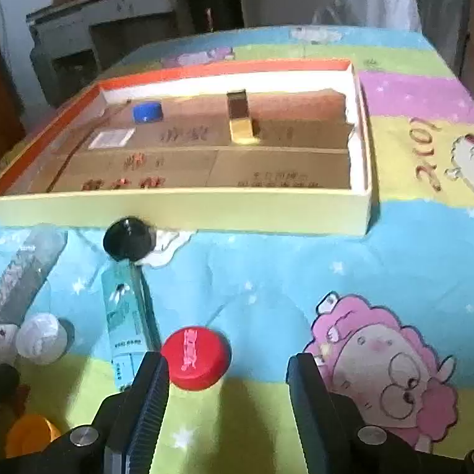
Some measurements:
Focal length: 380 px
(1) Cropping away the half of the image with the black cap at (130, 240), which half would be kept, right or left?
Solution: right
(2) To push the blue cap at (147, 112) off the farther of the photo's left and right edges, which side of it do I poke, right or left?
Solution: left
